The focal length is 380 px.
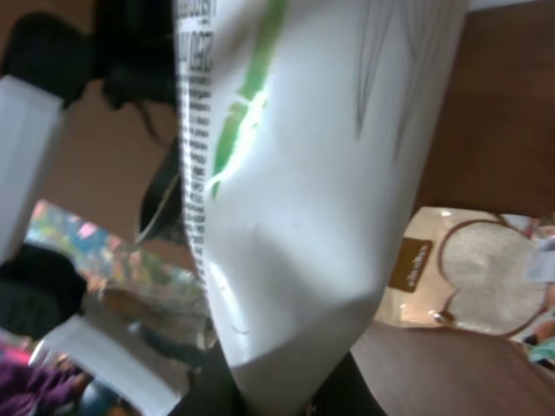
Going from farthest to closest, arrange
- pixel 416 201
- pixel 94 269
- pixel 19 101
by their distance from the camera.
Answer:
1. pixel 94 269
2. pixel 416 201
3. pixel 19 101

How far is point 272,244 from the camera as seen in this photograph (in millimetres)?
70

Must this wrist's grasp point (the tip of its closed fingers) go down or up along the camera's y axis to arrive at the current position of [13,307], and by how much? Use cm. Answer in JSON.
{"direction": "down", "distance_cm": 6.5}

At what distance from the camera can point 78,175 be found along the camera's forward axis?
0.851 meters

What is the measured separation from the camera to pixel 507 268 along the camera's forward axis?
37.9 cm

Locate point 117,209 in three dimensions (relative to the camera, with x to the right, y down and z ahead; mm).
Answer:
(-384, 4, 894)

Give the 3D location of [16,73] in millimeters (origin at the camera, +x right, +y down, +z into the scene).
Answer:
(-223, -115, 315)

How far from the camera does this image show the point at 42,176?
1.163ft

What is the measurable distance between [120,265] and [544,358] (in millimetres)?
2636

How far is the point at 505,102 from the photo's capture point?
0.500 meters

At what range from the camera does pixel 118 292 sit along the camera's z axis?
2.424 m

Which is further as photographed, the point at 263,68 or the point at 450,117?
the point at 450,117

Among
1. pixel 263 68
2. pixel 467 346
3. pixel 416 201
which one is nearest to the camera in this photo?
pixel 263 68

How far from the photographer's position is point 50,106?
33.0 cm

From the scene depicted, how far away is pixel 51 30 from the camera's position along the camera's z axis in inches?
12.33

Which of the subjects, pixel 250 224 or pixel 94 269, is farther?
pixel 94 269

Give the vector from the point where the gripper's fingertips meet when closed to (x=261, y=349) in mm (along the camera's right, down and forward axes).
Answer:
(-2, -8, -24)

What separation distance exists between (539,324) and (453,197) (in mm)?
207

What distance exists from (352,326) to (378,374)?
1.437 ft

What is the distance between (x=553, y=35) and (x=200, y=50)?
0.600 meters

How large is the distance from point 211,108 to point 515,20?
26.38 inches

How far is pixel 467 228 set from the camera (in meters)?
0.434

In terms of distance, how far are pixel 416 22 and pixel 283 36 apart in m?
0.023

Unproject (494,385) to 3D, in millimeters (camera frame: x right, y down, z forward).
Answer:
(45, 36, 77)

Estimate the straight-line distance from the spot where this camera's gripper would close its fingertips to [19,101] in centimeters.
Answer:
34.5

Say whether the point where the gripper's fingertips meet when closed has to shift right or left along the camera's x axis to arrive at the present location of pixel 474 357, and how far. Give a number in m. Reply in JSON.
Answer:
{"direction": "right", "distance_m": 0.046}

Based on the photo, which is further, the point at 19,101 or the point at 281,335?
the point at 19,101
